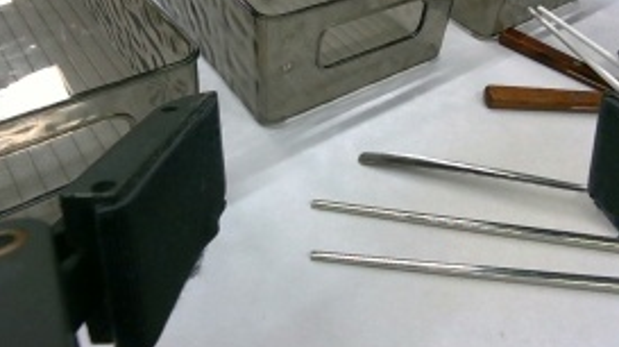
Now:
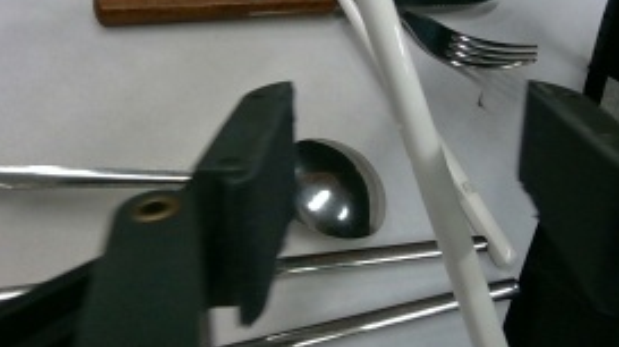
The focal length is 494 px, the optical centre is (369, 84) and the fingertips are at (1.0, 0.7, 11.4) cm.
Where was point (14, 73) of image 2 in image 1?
[452, 125]
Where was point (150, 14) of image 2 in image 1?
[516, 103]
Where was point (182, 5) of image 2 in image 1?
[534, 99]
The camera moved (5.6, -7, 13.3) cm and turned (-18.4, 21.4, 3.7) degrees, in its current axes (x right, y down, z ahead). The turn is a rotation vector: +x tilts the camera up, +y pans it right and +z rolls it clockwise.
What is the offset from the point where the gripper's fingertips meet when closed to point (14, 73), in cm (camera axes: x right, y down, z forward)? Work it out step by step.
Same point in image 1: (452, 125)
Lens distortion: small
With the camera's turn undone = (452, 125) rotated by (18.4, -21.4, -3.7) degrees = (261, -38)
Disparity in x = 261 - 14 = 247 px
Pixels from centre = 261 - 369 = -108 px
Depth = (focal length · move right - pixels from centre · move ahead) / disparity = (494 · 5.6 - (-108) · 13.3) / 247 = (2766.4 - (-1436.4)) / 247 = 4202.8 / 247 = 17.0 cm
Right of the camera ≈ -12.4 cm
Down from the camera ≈ -0.4 cm
From the fingertips = (right, down, depth) - fingertips = (-12.4, -0.4, 17.0) - (1.0, 0.7, 11.4) = (-13.4, -1.1, 5.6) cm
Between the fingers? no
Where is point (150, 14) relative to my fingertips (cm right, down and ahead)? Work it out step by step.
Same point in image 1: (516, 103)
Lens distortion: small
With the camera's turn undone = (516, 103) rotated by (18.4, -21.4, -3.7) degrees = (324, -63)
Disparity in x = 324 - 150 = 174 px
Pixels from centre = 324 - 369 = -45 px
Depth = (focal length · move right - pixels from centre · move ahead) / disparity = (494 · 5.6 - (-45) · 13.3) / 174 = (2766.4 - (-598.5)) / 174 = 3364.9 / 174 = 19.3 cm
Right of the camera = (x - centre x) · depth / focal length = (150 - 369) · 19.3 / 494 = -8.6 cm
Down from the camera = (y - centre y) · depth / focal length = (14 - 84) · 19.3 / 494 = -2.7 cm
From the fingertips = (right, down, depth) - fingertips = (-8.6, -2.7, 19.3) - (1.0, 0.7, 11.4) = (-9.6, -3.4, 7.9) cm
Between the fingers? no
